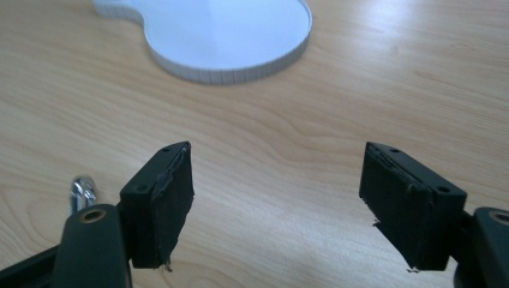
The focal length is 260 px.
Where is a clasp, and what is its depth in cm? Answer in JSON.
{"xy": [81, 192], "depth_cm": 15.1}
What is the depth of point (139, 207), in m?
0.067
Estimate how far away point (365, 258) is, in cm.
14.8
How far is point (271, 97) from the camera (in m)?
0.219
